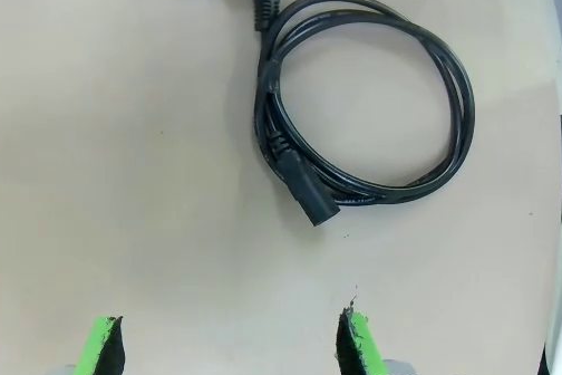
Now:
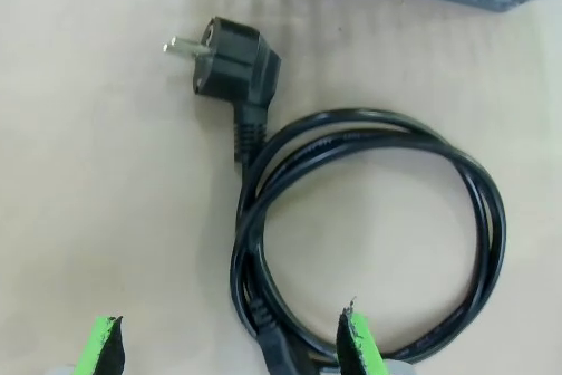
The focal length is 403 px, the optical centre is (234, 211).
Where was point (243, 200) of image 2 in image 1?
[263, 56]
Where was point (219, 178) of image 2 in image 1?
[242, 44]
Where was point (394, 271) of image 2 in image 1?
[384, 125]
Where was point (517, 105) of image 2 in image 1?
[475, 11]
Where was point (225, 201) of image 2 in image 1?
[247, 61]
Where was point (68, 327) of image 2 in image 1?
[110, 171]
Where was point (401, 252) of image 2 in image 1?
[389, 110]
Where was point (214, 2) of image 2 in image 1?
out of view
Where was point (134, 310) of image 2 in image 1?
[170, 151]
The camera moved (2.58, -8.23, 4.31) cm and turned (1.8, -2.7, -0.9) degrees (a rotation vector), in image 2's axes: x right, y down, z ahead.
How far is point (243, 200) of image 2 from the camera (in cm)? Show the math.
In image 1: (263, 56)
Lens distortion: too large to triangulate
Depth ≈ 19.3 cm
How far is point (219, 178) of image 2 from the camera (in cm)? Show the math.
In image 1: (242, 44)
Lens distortion: too large to triangulate
Depth ≈ 20.2 cm
